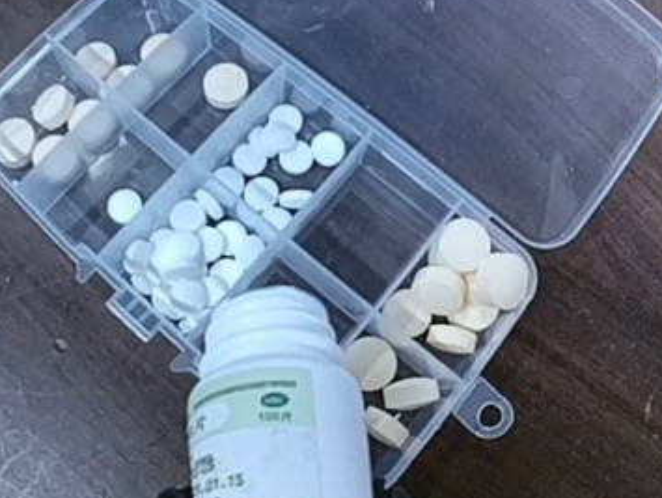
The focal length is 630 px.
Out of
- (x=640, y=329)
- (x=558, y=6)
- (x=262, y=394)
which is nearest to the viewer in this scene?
(x=262, y=394)

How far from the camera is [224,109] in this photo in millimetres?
151

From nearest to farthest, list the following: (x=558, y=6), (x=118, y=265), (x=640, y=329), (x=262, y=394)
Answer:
(x=262, y=394)
(x=118, y=265)
(x=640, y=329)
(x=558, y=6)

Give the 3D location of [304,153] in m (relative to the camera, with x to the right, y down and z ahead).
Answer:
(-0.006, -0.023, 0.150)

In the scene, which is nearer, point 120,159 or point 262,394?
point 262,394

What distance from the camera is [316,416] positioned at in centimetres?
8.9

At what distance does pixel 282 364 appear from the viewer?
9.4 cm

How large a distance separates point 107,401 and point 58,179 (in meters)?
0.052

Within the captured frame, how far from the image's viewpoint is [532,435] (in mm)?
144

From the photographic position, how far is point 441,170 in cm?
15.7

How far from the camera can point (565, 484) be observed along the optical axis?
14.2 centimetres

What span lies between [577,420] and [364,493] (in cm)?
8.2

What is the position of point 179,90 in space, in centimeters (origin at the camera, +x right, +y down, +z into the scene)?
(-3.7, -3.8, 14.8)

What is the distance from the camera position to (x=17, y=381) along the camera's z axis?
13.3 centimetres

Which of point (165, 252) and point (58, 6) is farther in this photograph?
point (58, 6)

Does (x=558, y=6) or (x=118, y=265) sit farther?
(x=558, y=6)

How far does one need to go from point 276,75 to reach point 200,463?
0.090 meters

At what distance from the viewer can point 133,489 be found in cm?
13.1

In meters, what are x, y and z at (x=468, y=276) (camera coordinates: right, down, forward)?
(0.030, 0.006, 0.136)

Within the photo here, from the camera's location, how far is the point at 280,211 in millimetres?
146

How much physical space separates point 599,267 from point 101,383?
0.126m

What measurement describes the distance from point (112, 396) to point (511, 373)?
0.093 meters

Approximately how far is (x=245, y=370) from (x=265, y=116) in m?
0.074
